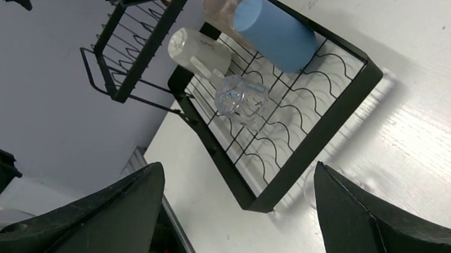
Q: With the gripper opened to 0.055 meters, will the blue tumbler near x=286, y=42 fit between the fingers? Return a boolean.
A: False
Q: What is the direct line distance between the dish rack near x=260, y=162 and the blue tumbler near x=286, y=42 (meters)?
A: The distance separating the dish rack near x=260, y=162 and the blue tumbler near x=286, y=42 is roughly 0.209 meters.
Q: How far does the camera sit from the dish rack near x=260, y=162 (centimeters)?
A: The dish rack near x=260, y=162 has a depth from the camera of 56.9 centimeters.
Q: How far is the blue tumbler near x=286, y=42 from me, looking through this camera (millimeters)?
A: Looking through the camera, the blue tumbler near x=286, y=42 is about 499 millimeters away.
